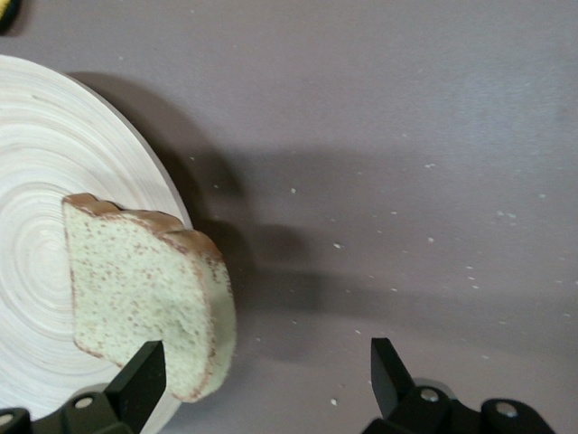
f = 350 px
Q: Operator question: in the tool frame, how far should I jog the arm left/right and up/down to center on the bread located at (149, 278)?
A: Left by 2.6 in; up by 0.9 in
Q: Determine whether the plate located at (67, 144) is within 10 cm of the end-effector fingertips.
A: No
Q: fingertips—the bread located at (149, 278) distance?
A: About 3.1 in
